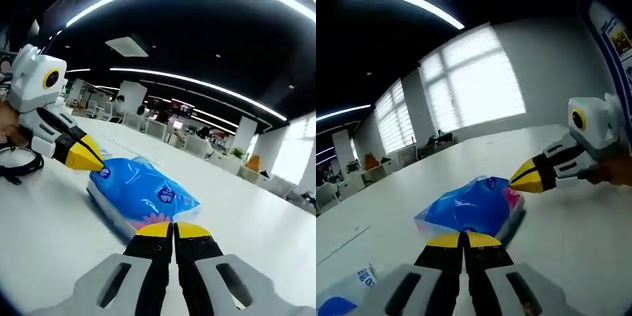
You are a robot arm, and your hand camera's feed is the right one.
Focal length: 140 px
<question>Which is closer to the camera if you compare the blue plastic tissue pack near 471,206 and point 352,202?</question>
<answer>blue plastic tissue pack near 471,206</answer>
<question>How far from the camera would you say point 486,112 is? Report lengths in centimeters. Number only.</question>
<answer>228.8</answer>
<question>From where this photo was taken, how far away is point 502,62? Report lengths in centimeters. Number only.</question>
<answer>187.4</answer>
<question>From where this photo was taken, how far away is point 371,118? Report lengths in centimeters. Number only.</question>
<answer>384.9</answer>
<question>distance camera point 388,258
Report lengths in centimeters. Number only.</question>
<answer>14.4</answer>
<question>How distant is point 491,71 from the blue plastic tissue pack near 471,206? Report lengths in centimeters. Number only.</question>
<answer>241.8</answer>
